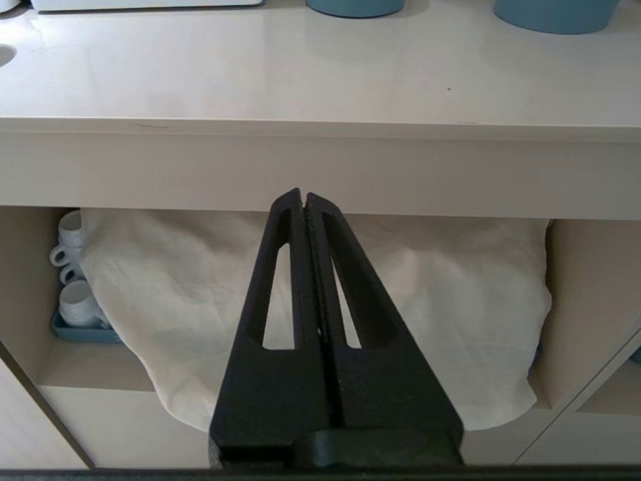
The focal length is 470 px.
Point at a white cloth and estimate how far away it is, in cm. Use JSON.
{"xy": [167, 258], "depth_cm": 70.7}
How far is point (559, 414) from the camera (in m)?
0.697
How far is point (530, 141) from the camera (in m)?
0.375
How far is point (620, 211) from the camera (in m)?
0.422
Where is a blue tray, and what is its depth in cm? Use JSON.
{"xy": [72, 334], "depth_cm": 78.2}
